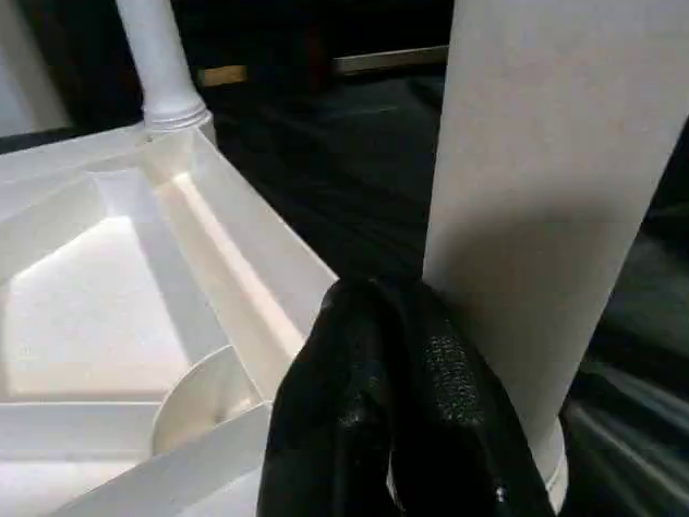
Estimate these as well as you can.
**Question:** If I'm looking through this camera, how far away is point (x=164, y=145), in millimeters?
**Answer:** It's roughly 266 millimeters from the lens.

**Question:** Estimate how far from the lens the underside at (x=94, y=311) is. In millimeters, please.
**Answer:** Looks like 177 millimeters.

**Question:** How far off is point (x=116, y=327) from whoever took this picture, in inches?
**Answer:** I'd say 6.7 inches.

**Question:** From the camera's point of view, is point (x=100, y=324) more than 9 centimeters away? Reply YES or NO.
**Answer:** YES.

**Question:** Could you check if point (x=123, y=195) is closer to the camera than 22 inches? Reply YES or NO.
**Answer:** YES.

